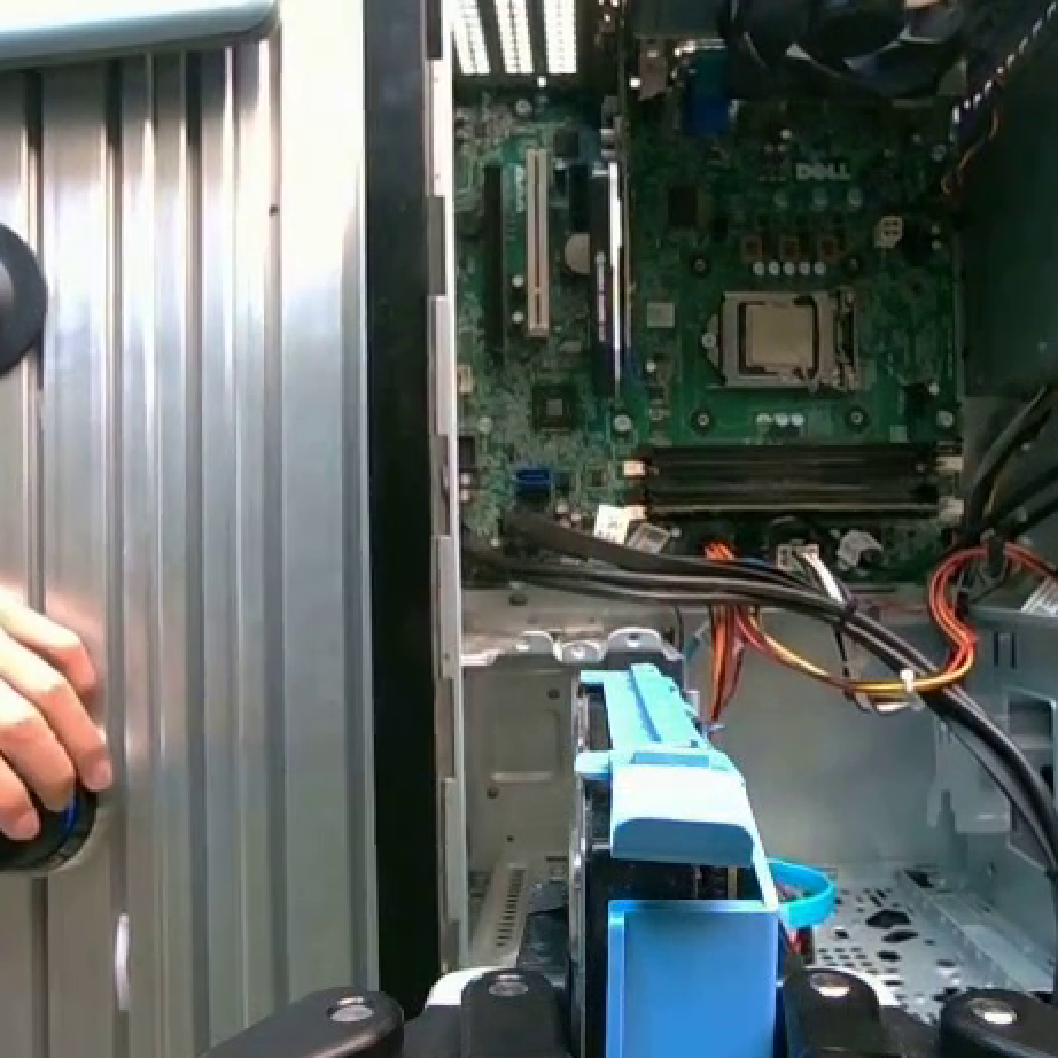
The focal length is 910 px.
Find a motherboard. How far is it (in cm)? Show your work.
Pixel: (708, 281)
Edges: (708, 60), (708, 538)
Size in the image = 538 − 60 = 478 px
Actual size ≈ 21.9 cm
Depth = focal length × actual size ÷ size in the image = 910 × 21.9 ÷ 478 = 41.7 cm
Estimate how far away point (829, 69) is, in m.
0.370
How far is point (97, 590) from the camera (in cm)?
45.0
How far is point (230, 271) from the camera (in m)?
0.453
